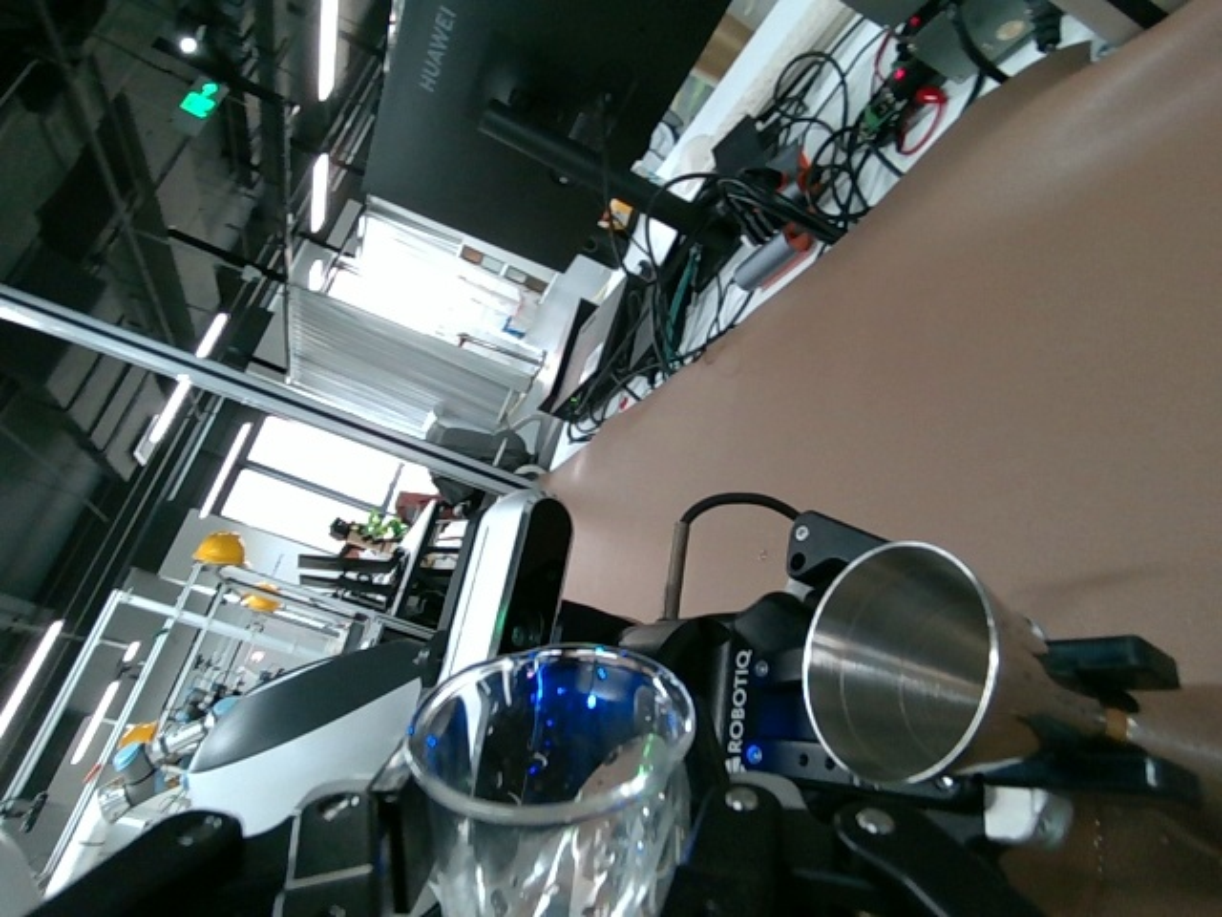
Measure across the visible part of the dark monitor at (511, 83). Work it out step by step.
Physical size ≈ 30.9 cm
Edge pixels: (398, 38), (648, 138)
Size in the image = √((648 − 398)² + (138 − 38)²) = 269 px
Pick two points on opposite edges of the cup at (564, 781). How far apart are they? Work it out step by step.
Physical size ≈ 4.5 cm
Edge pixels: (417, 781), (686, 781)
Size in the image = 686 − 417 = 269 px
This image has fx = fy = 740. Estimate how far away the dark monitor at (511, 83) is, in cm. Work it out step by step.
Distance from the camera = focal length × physical size / size in the image = 740 × 30.9 / 269 = 85.0 cm
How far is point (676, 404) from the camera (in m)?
0.85
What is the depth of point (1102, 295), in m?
0.35
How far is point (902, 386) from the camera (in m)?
0.47
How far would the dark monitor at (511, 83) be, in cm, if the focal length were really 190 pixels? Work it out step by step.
Distance from the camera = focal length × physical size / size in the image = 190 × 30.9 / 269 = 21.8 cm
